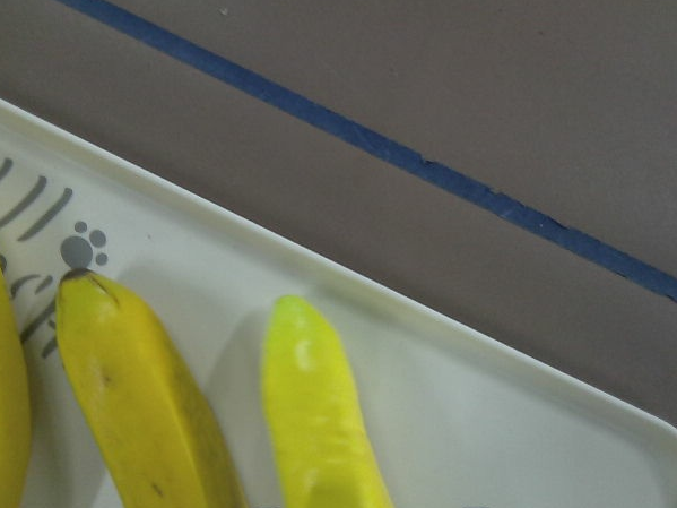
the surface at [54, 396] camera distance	8 inches.
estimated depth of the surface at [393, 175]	9 inches.
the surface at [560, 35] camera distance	9 inches.
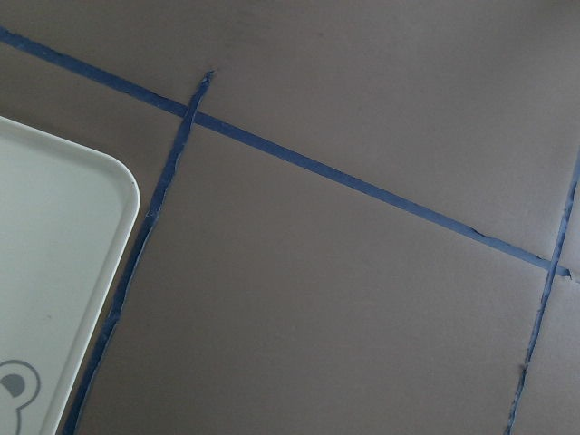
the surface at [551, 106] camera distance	18 inches.
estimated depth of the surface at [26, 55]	12 inches.
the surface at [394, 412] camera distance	15 inches.
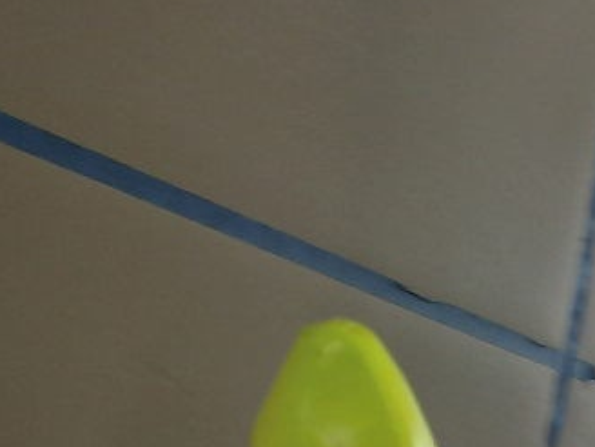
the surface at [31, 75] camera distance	10 inches.
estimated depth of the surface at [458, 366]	13 inches.
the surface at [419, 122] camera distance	13 inches.
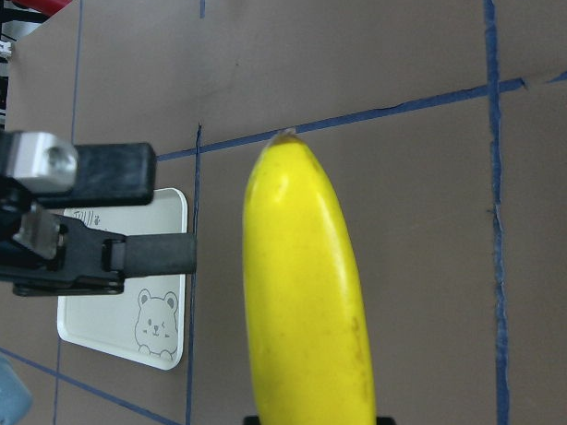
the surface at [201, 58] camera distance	25 inches.
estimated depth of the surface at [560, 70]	14 inches.
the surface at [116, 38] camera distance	32 inches.
